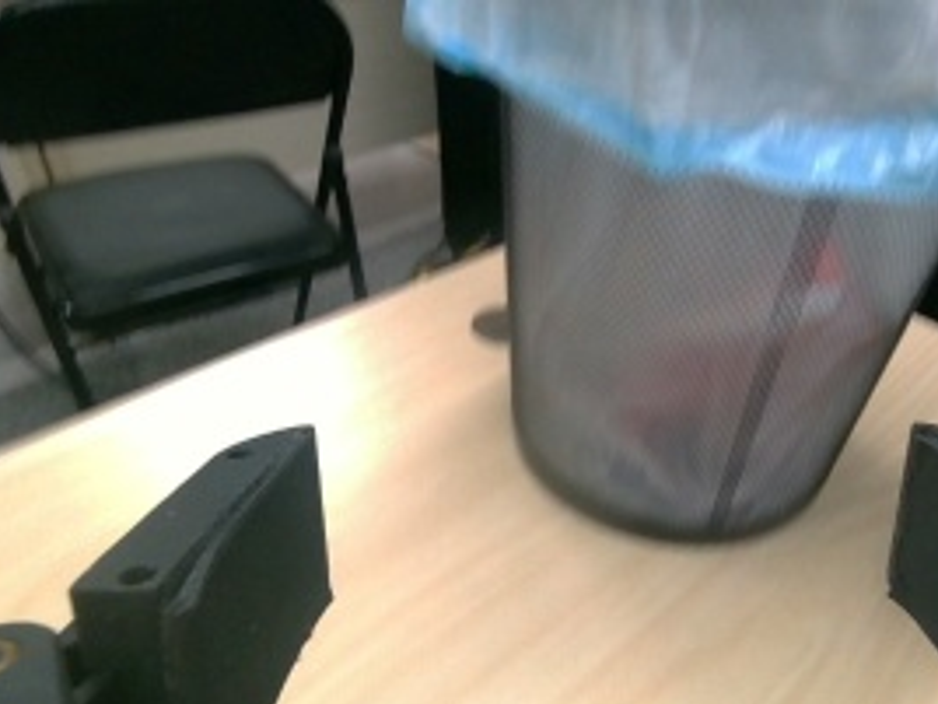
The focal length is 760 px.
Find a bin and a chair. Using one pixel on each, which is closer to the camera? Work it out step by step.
Bin: at (705, 352), depth: about 30.8 cm
Chair: at (169, 194), depth: about 116.4 cm
Comparison: 30.8 < 116.4
Answer: bin
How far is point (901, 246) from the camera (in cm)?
28.3
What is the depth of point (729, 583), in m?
0.375
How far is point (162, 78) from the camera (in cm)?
86.4
